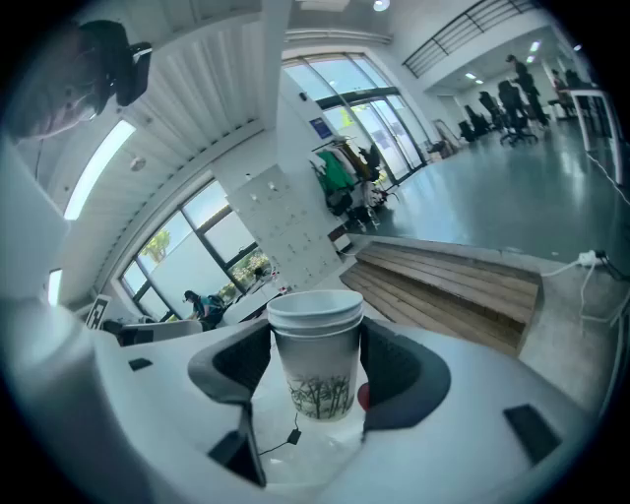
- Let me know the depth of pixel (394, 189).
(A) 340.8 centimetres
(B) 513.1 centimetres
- A
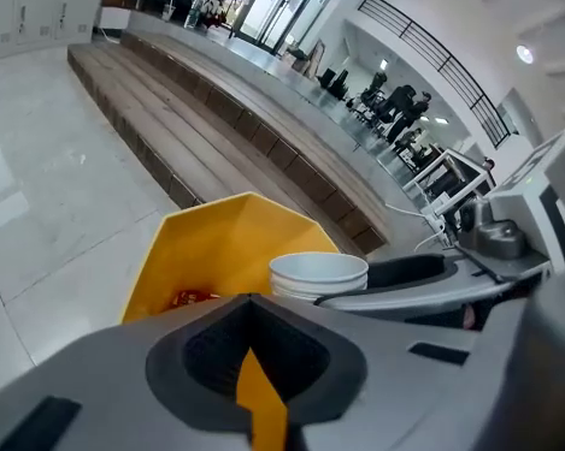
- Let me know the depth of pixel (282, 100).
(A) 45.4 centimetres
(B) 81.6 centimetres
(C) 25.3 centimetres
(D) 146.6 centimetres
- B
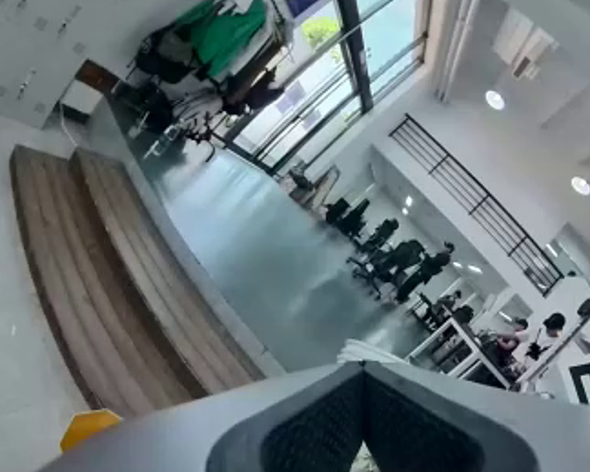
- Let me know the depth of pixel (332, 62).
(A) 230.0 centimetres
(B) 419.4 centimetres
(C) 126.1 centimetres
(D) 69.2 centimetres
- B
